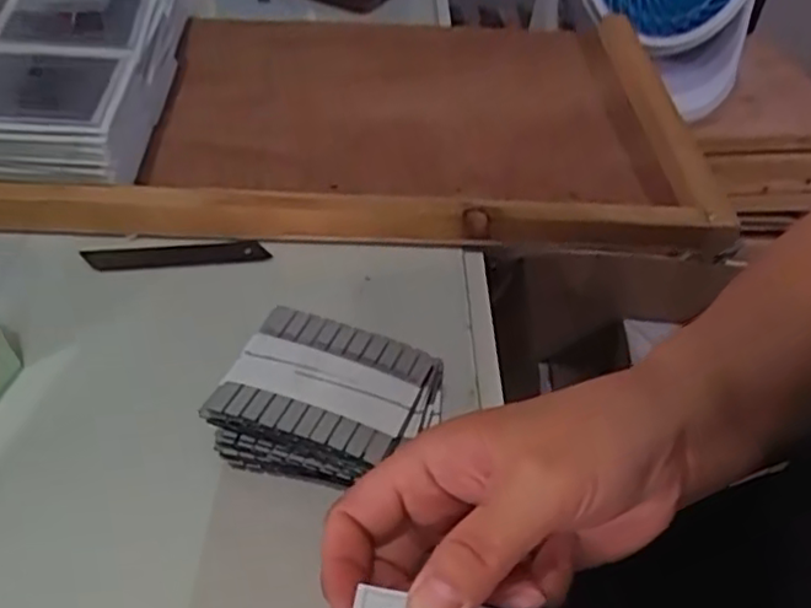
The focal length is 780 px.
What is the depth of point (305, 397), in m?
0.344
